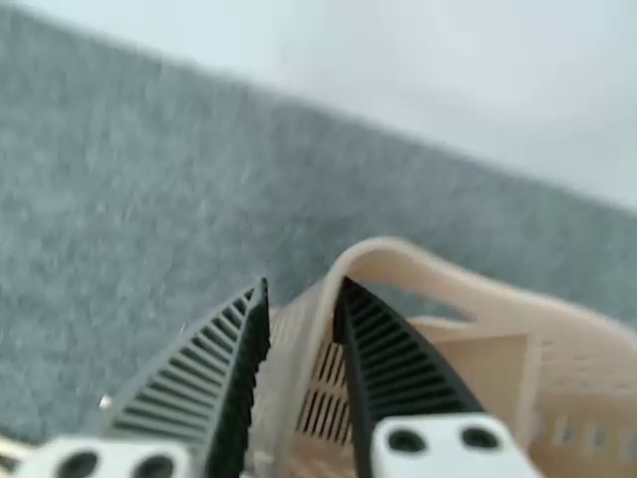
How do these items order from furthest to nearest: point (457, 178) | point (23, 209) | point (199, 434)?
point (457, 178), point (23, 209), point (199, 434)

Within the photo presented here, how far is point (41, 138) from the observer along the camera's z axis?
0.234m

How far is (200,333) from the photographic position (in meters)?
0.106

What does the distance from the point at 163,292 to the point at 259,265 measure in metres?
0.053

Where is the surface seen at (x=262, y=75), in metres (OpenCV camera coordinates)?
(-0.030, -0.099, 0.280)

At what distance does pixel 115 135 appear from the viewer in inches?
9.69

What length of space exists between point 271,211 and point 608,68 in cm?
22.5

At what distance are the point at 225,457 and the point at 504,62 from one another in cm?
27.5

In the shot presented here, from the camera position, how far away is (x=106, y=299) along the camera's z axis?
0.225 m

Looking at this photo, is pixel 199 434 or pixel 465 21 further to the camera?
pixel 465 21

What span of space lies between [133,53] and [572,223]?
0.311 metres

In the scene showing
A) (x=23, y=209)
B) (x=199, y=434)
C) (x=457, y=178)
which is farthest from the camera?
(x=457, y=178)

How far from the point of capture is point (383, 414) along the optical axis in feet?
0.270

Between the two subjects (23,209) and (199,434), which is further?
(23,209)

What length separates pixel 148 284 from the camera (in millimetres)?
233

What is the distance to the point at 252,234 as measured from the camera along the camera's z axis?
0.847 feet

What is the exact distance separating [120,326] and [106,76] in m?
0.137

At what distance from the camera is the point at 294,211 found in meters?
0.270

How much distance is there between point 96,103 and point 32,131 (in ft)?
0.115

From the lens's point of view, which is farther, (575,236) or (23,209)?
(575,236)

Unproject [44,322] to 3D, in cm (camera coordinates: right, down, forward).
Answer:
(-12.5, 4.1, 21.4)

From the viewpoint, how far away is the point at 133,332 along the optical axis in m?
0.225

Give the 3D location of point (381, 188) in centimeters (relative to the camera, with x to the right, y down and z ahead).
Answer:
(4.6, -3.0, 29.2)
